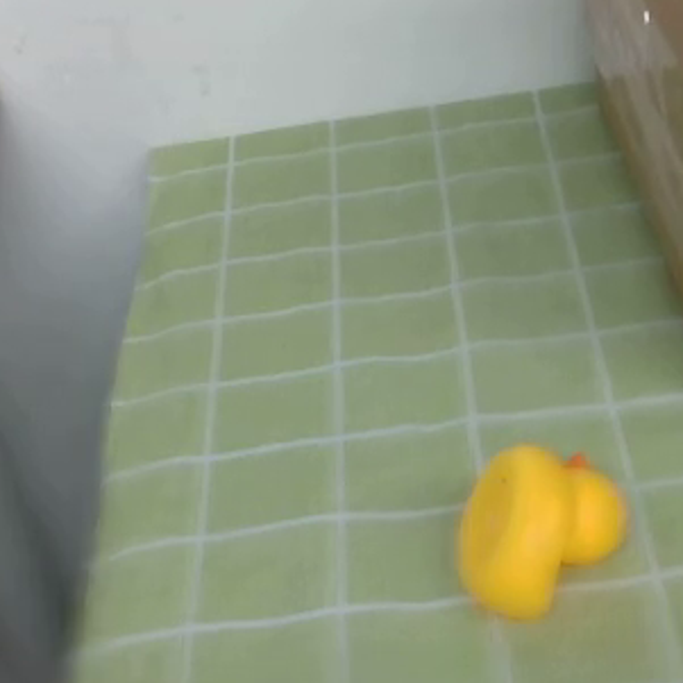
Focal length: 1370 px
- The yellow duck toy — how wide is it in reality?
- 3.6 centimetres
- What is the longest measurement of the yellow duck toy?
- 5.3 centimetres
- I'd like the distance from the camera to the yellow duck toy.
- 40.1 centimetres
